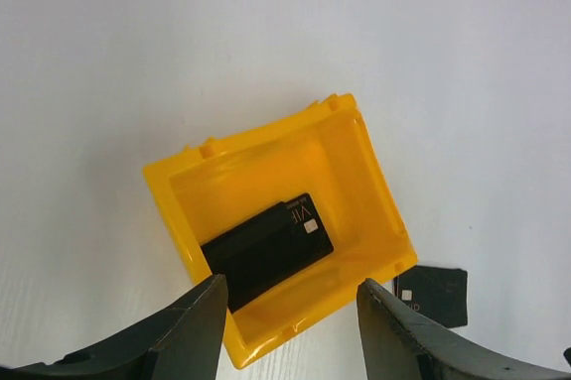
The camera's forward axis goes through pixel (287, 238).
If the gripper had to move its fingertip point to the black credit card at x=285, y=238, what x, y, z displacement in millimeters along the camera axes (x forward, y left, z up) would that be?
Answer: (159, 0, 17)
